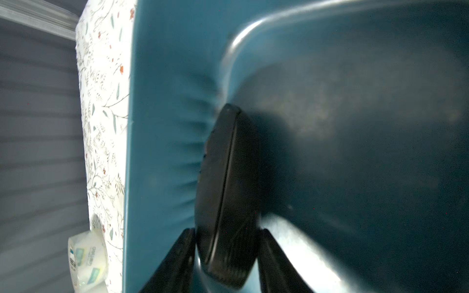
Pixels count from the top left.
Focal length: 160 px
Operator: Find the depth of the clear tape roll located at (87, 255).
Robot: 33.6 cm
